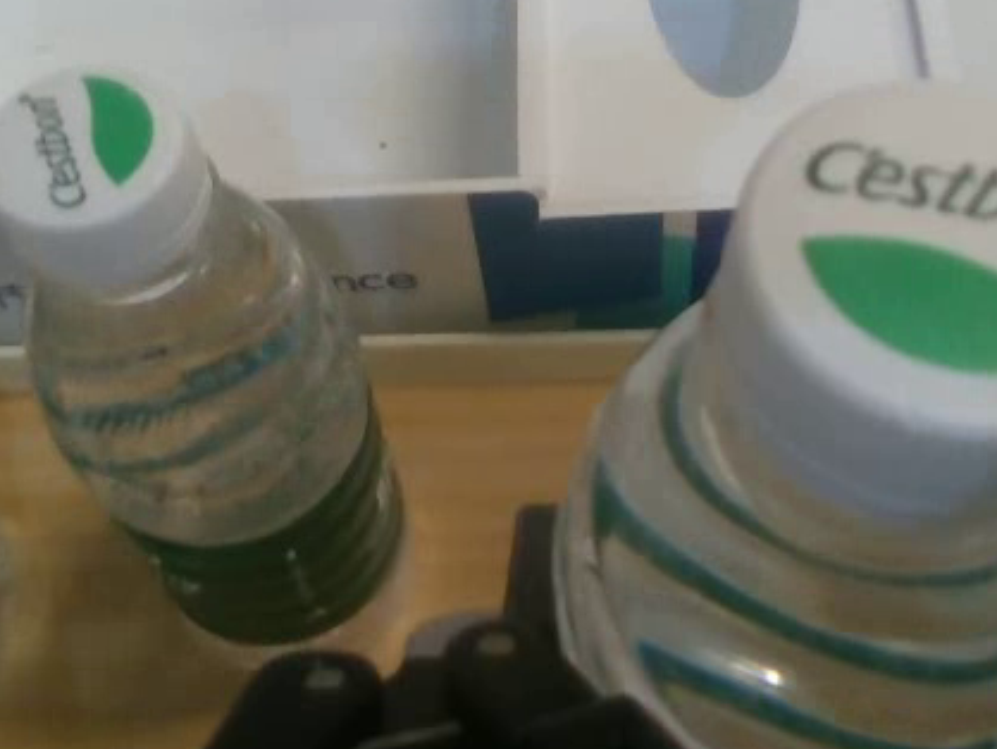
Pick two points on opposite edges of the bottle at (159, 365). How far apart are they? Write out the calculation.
Physical size ~ 5.5 cm
Endpoints: (41, 399), (340, 314)
Size in the image = sqrt((340 - 41)**2 + (399 - 314)**2) = 311 px
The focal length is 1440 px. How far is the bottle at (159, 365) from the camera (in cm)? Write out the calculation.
Distance = focal length * physical size / size in the image = 1440 * 5.5 / 311 = 25.5 cm
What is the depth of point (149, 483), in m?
0.266
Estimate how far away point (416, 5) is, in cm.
47.4
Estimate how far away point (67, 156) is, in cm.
21.7
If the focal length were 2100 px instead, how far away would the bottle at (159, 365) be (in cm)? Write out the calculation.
Distance = focal length * physical size / size in the image = 2100 * 5.5 / 311 = 37.1 cm
